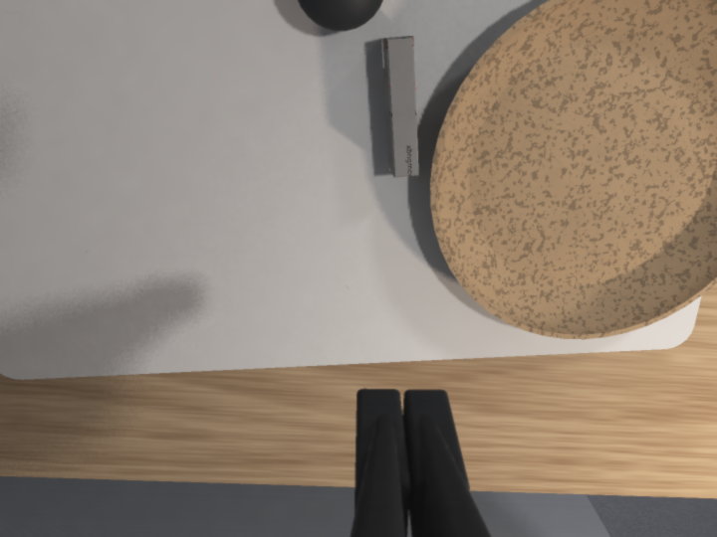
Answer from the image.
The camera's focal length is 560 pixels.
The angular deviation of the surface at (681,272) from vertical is 51°.
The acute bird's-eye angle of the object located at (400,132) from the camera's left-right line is 85°.
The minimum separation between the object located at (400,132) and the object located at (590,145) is 0.6cm.
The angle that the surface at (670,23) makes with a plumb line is 55°.
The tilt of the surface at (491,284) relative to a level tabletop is 40°.
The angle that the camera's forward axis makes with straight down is 23°.
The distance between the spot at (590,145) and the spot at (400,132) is 11.0cm.
